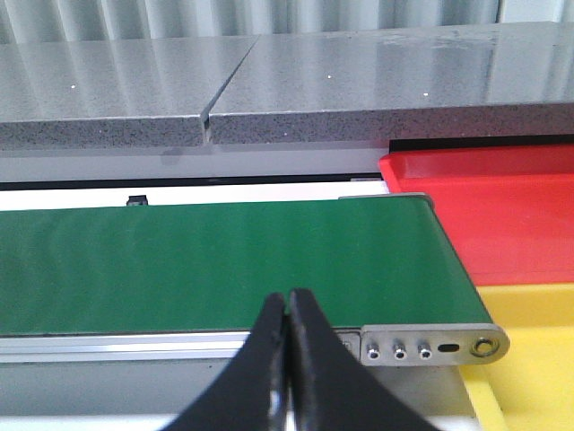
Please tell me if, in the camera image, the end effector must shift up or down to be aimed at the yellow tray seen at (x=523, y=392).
down

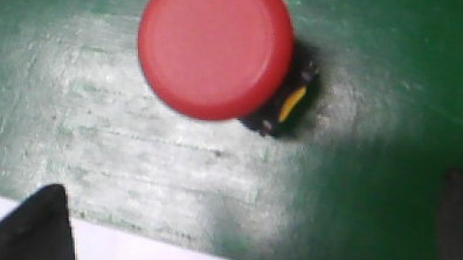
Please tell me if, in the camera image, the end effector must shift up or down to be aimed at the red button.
up

